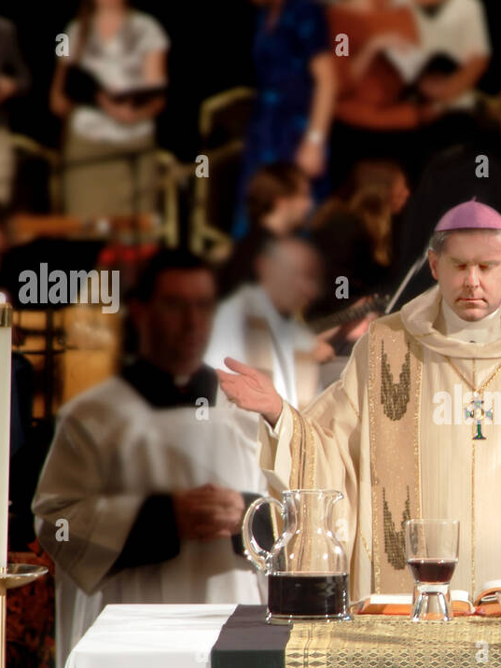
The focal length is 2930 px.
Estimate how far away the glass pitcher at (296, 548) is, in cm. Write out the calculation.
Endpoints: (295, 489), (295, 620)
True span: about 25.8 cm
Span in the image = 620 - 489 = 131 px
Distance from the camera = focal length * true span / span in the image = 2930 * 25.8 / 131 = 577.1 cm
